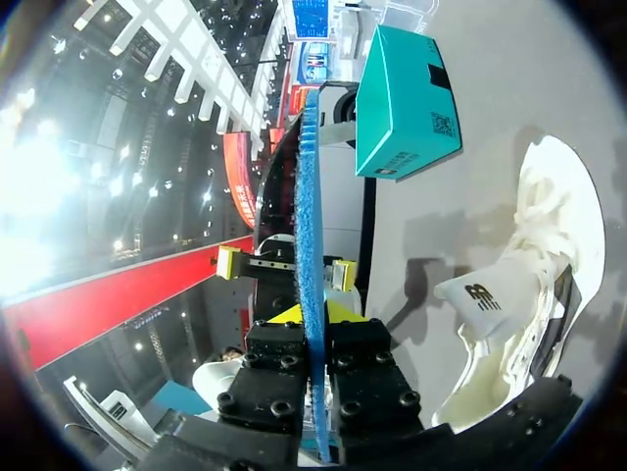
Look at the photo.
Taking depth into account, the surface at [223, 76] and the surface at [425, 246] are 7.90 m apart.
The surface at [171, 329] appears at a camera distance of 4.55 m.
Taking depth into account, the surface at [381, 116] and the surface at [473, 258] are 0.57 m apart.
